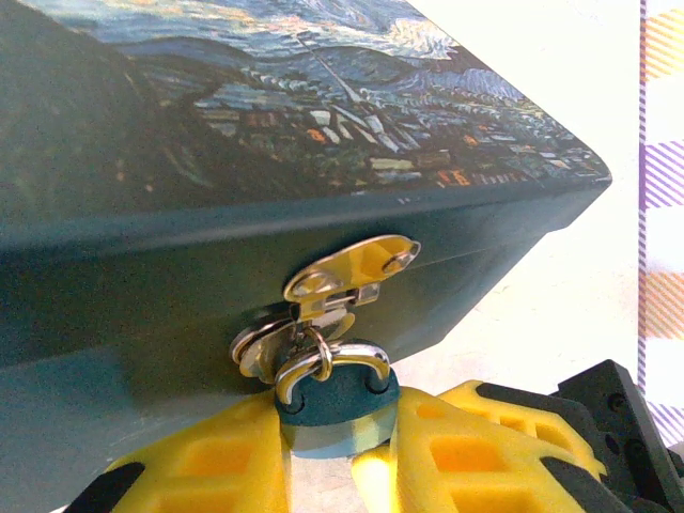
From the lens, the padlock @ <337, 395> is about 3 inches away.
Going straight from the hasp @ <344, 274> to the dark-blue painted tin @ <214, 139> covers 1 inch.
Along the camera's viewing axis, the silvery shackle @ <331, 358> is 3 inches out.
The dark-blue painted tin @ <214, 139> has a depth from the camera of 2 inches.
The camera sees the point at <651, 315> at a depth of 22 inches.
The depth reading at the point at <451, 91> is 4 inches.
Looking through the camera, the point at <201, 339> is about 3 inches away.
